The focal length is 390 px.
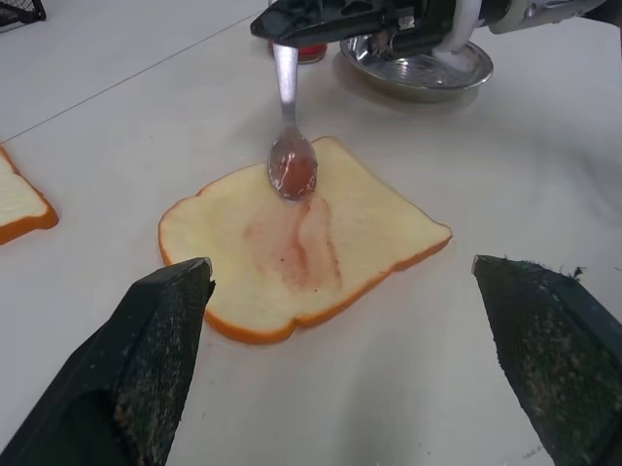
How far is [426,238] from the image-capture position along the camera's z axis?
210 mm

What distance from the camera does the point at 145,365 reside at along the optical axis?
0.209ft

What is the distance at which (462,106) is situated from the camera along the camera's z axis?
0.330m

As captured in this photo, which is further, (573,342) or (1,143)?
(1,143)

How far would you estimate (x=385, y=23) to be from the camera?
0.632ft

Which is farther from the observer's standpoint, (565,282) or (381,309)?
(381,309)

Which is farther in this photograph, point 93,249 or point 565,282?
point 93,249

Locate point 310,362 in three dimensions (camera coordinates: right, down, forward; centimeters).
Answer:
(0.0, 5.6, 16.9)

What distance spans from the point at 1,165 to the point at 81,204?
49mm

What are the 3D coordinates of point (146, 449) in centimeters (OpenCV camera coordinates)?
(-2.7, 3.5, 6.1)

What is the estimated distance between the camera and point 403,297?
0.196 metres

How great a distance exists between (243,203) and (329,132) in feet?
0.344

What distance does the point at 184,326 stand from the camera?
8.2cm

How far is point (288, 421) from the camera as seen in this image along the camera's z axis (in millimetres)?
152

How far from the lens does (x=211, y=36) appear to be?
38.2 centimetres

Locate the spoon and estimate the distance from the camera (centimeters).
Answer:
(290, 160), 21.3 centimeters

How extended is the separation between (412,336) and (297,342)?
0.054 meters

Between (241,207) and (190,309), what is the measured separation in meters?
0.130
